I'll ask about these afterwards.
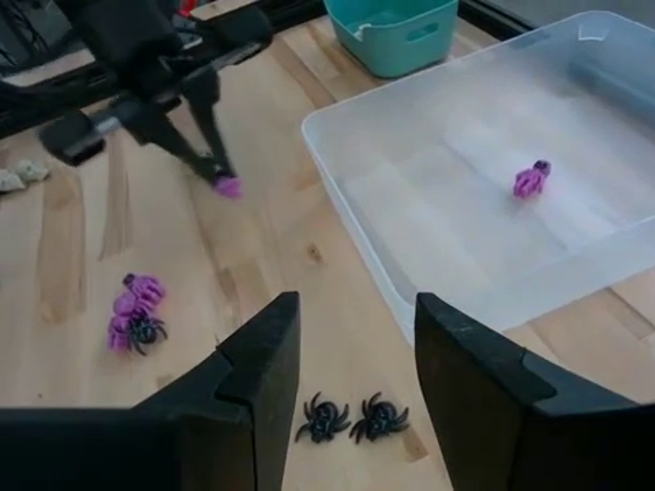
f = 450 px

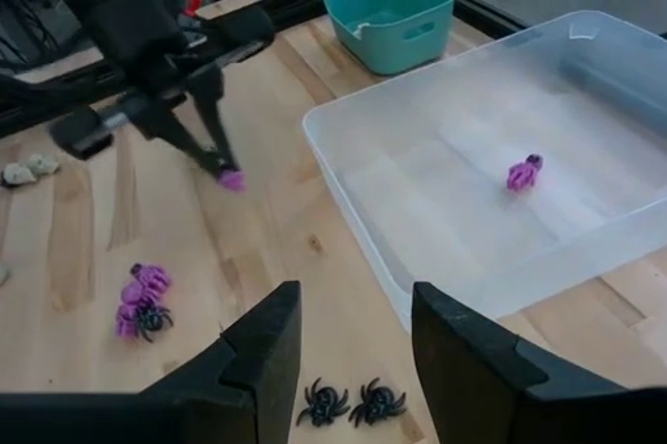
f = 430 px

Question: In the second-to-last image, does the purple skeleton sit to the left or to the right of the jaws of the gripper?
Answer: right

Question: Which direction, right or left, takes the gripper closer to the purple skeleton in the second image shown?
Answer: right

